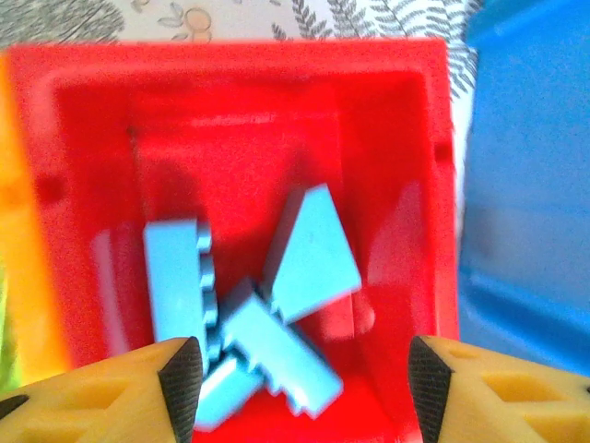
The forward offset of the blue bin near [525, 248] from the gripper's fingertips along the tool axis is 6.7 centimetres.
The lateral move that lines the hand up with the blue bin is 9.8 centimetres to the right.
